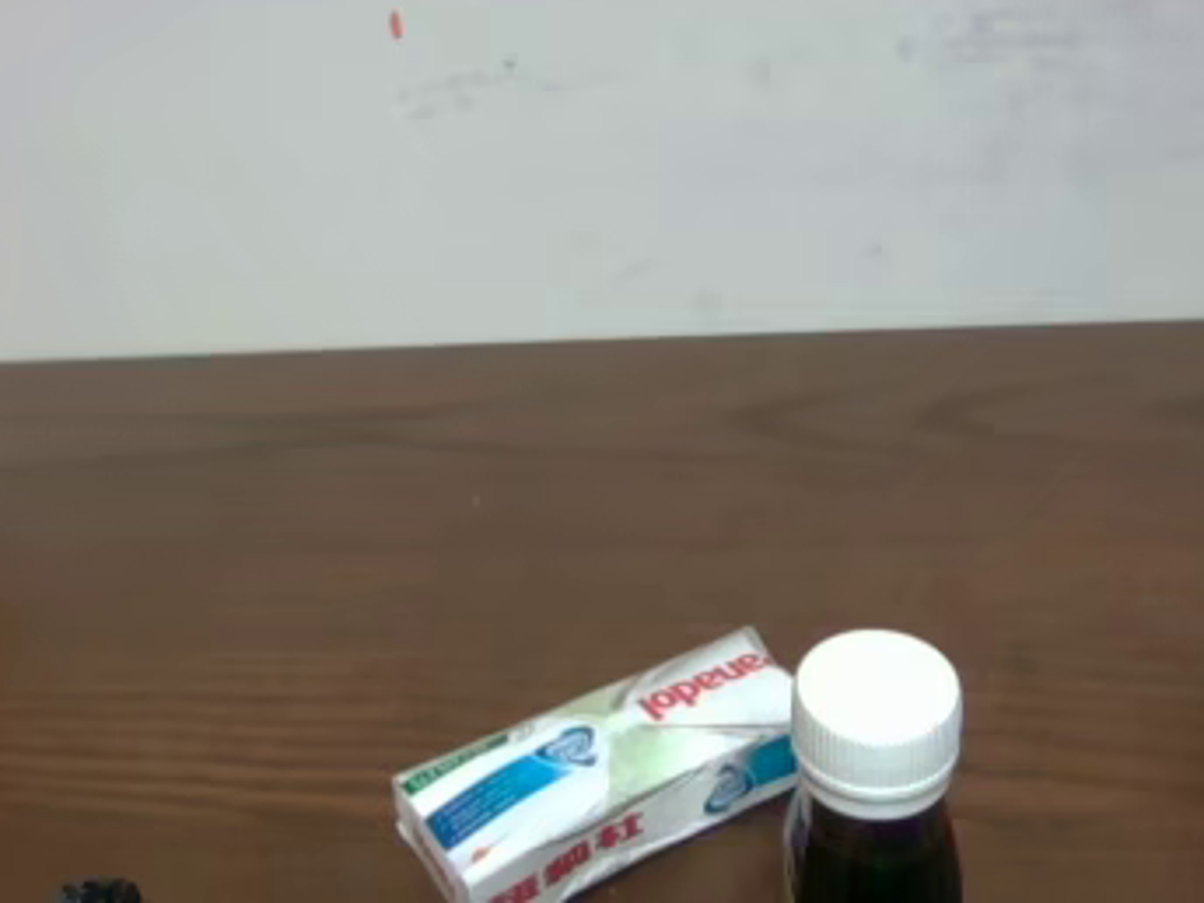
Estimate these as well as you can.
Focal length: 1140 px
### Suppose you trimmed away the left half of the picture. Would most of the bottle seen at [873, 862] remain?
Yes

### Suppose the bottle seen at [873, 862] gets flicked horizontally so it crosses the whole picture before leaving. Does it go right or left?
Left

